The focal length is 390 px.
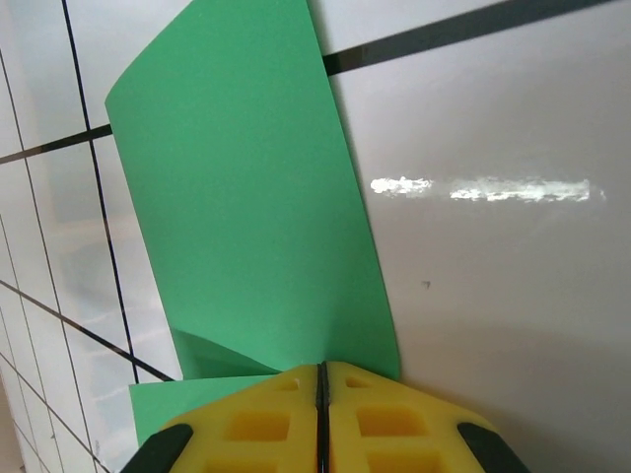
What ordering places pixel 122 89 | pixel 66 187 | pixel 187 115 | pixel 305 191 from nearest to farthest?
pixel 305 191
pixel 187 115
pixel 122 89
pixel 66 187

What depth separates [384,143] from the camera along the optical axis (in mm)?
73

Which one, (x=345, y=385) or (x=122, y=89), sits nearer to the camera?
(x=345, y=385)

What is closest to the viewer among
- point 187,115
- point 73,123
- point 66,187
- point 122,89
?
point 187,115

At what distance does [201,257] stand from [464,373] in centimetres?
8.2

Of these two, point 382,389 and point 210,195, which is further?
point 210,195

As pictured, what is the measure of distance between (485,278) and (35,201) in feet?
0.830

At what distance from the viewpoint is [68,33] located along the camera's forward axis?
0.497 ft

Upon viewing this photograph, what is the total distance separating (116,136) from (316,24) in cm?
9.8

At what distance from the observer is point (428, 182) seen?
2.70 inches

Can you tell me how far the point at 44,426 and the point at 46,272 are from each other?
20.2cm

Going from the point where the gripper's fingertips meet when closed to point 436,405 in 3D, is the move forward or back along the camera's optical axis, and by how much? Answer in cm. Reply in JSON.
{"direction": "back", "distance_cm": 2.5}

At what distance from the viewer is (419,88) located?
0.216 ft

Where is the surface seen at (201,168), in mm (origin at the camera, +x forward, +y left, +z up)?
(111, 32, 21)

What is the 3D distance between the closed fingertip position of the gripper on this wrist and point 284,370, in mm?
16

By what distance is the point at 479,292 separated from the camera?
0.067 metres

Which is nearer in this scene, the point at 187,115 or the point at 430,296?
the point at 430,296

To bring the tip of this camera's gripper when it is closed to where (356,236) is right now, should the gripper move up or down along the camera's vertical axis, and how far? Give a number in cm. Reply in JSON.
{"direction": "up", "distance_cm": 3.5}

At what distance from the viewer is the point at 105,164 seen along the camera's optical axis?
0.504 feet

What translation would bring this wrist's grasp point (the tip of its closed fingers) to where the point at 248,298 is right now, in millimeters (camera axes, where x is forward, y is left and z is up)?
(16, 21, 18)

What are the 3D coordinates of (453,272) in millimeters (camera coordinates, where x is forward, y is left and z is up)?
(69, -24, -6)

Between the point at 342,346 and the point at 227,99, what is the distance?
0.219ft

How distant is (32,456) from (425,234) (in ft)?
1.858

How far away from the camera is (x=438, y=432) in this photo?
0.197 feet

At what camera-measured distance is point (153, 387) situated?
15.1 centimetres

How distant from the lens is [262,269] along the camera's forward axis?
102mm

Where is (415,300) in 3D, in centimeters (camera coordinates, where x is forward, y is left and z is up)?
(7.5, -1.9, -1.1)
